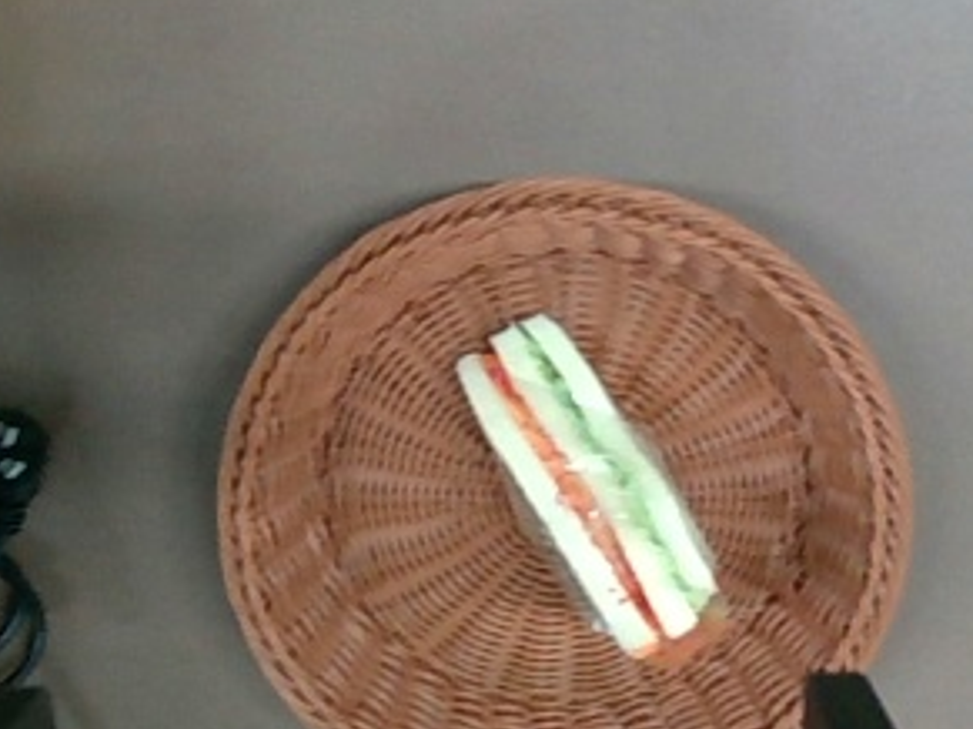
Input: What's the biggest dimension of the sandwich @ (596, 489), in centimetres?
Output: 15.2 cm
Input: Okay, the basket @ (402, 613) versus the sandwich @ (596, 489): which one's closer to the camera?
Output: the sandwich
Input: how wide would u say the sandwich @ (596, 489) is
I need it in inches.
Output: 2.1 in
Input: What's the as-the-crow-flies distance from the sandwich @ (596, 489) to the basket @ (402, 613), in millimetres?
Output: 148 mm
